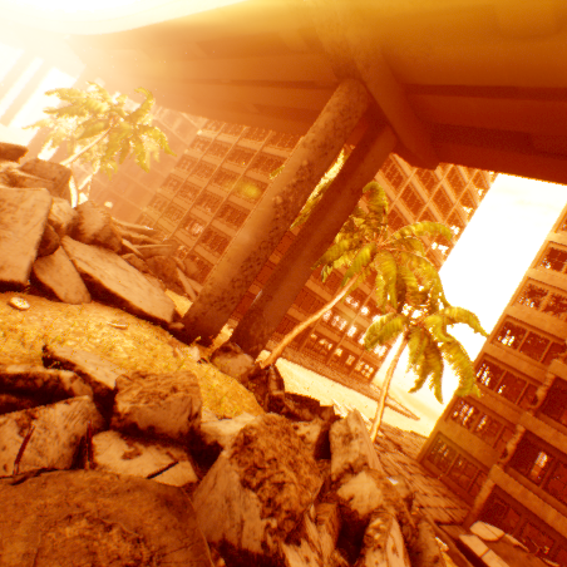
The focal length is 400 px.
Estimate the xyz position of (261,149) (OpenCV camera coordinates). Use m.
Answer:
(-2.21, -13.76, 39.82)

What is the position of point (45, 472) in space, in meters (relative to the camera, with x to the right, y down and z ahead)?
(-1.78, 1.40, 3.22)

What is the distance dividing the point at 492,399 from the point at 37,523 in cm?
2803

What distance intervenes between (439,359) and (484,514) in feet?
35.1

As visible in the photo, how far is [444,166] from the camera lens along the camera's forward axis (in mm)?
46252

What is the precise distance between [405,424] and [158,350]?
3590 cm

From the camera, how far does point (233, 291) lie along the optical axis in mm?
17389

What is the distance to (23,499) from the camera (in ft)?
9.72

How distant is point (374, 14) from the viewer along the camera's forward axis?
14801 mm

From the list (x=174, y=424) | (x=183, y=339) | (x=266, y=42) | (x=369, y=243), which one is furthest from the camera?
(x=266, y=42)

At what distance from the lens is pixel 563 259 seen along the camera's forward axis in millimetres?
28940

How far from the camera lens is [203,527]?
488 centimetres

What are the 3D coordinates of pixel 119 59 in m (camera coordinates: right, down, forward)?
(-18.38, -25.31, 43.34)

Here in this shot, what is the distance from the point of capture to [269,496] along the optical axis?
4785mm

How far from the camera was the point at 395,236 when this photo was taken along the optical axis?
1932 cm

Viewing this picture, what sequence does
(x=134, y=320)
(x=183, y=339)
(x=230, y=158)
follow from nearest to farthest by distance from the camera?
(x=134, y=320), (x=183, y=339), (x=230, y=158)

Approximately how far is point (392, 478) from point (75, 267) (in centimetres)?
1208

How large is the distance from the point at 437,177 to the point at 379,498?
40.9 meters

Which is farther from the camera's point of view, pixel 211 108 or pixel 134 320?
pixel 211 108

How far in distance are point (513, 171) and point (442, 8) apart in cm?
944

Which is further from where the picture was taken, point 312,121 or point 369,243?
point 312,121

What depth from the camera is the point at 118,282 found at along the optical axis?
1520 cm
